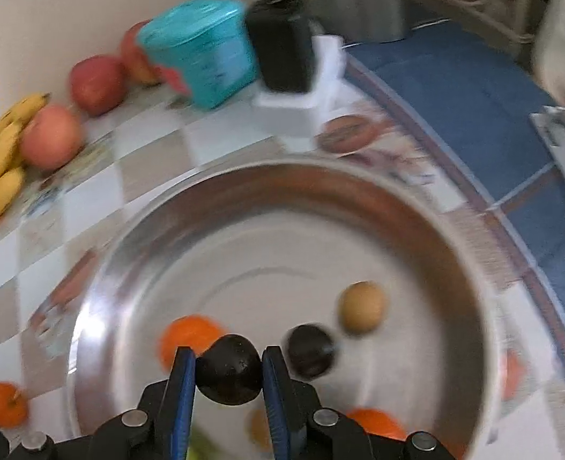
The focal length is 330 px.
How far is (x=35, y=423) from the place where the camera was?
6.24 inches

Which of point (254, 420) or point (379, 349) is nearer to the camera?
point (254, 420)

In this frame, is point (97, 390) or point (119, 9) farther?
point (119, 9)

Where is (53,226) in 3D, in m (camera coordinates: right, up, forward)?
(-0.207, 0.009, 0.249)

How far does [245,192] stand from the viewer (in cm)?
20.1

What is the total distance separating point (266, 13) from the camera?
17.8cm

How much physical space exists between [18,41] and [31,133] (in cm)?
15.9

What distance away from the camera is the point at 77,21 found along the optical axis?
0.292 meters

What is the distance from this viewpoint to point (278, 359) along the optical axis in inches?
4.15

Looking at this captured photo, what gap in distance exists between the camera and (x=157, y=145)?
0.889ft

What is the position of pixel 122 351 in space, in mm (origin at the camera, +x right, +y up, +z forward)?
(-97, -74, 174)

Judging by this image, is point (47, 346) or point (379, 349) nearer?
point (379, 349)

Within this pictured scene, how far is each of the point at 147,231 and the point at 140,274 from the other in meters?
0.028

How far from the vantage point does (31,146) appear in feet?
0.846

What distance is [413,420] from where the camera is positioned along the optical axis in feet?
0.448

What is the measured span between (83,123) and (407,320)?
0.389 m

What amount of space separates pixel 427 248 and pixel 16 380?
1.011ft
